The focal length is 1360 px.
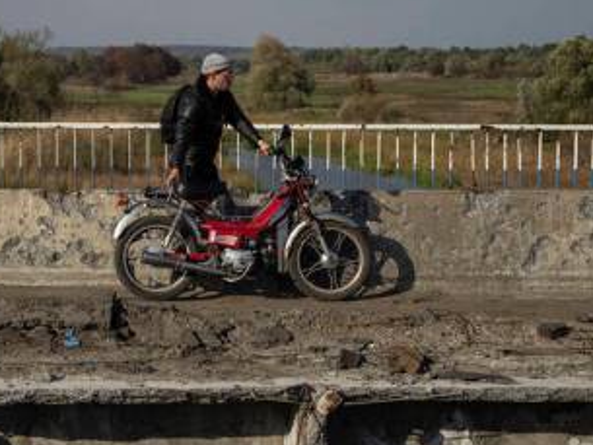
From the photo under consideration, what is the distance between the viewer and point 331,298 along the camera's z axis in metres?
10.2

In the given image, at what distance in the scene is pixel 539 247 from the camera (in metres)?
10.7

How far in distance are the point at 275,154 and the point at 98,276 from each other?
1.67 metres

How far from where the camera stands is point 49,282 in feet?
34.2

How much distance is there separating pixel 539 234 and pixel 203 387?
14.4ft

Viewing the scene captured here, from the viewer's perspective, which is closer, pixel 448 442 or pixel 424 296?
pixel 448 442

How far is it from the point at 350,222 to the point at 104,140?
18.7 m

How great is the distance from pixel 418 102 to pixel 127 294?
1631 inches

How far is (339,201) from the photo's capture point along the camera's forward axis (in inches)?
413

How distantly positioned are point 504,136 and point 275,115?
106 feet

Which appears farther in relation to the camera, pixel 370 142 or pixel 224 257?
pixel 370 142

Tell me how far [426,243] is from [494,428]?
326 centimetres

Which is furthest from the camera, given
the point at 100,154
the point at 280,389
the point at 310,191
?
the point at 100,154

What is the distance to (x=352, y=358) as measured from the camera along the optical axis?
799cm

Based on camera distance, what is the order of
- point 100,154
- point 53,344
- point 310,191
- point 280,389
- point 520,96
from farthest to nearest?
point 520,96, point 100,154, point 310,191, point 53,344, point 280,389

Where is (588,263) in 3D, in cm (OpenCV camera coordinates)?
(224, 32, 1070)

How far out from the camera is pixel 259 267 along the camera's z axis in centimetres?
1037

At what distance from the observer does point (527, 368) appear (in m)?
8.01

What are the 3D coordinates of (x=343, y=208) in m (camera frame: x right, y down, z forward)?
(0.35, -0.10, 10.49)

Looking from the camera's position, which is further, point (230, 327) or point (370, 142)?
point (370, 142)

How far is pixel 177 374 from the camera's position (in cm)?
776

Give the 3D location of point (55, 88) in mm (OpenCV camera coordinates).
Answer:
(-7250, -4048, 40565)

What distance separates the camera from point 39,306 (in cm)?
936
